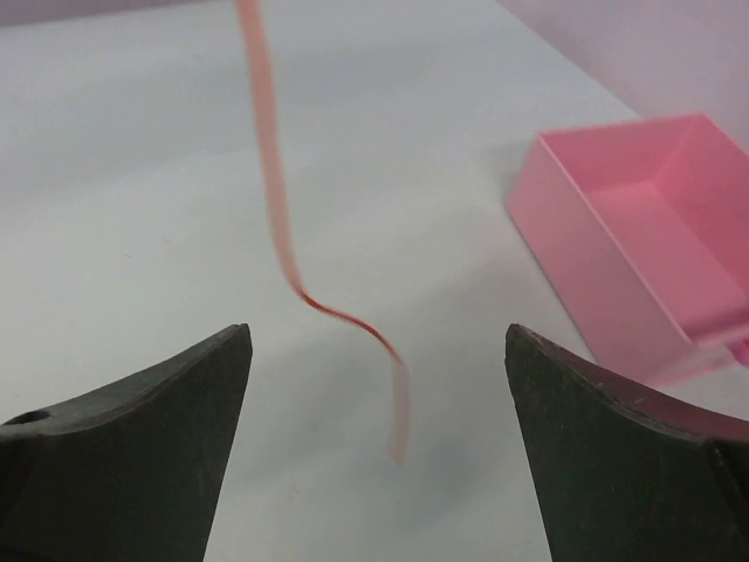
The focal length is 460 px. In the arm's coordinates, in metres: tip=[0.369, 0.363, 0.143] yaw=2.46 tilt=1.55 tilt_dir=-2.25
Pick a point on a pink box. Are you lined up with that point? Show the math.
Pink box: pixel (630, 211)
Where the gripper would land if it went straight down: (352, 456)
Offset right in the picture ~ 0.221 m
Offset up in the picture ~ 0.201 m
Picture right, in the arm's axes = (cos(yaw), sin(yaw)) = (cos(2.46), sin(2.46)) = (-0.777, 0.630)
Picture up, in the arm's axes = (-sin(yaw), cos(yaw)) = (-0.630, -0.777)
Move = offset right * picture right + offset up * picture up = 0.221 * (-0.777, 0.630) + 0.201 * (-0.630, -0.777) = (-0.298, -0.017) m
Goal = tip + move = (0.369, 0.363) + (-0.298, -0.017) = (0.071, 0.346) m
Length of the move = sqrt((-0.298)**2 + (-0.017)**2) = 0.298 m
Lined up (within 0.02 m)? 0.298 >= 0.02, so no
